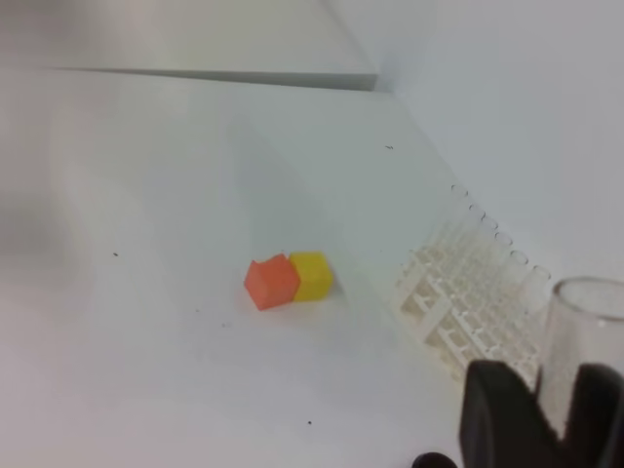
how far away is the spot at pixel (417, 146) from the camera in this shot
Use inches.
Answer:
35.1
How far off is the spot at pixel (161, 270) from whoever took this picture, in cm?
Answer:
56.9
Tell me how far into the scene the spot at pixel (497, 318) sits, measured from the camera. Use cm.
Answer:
55.2
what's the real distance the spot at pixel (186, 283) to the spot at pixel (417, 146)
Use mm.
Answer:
470
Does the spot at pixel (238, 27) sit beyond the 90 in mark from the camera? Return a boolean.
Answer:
False
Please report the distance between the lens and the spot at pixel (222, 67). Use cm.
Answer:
87.3
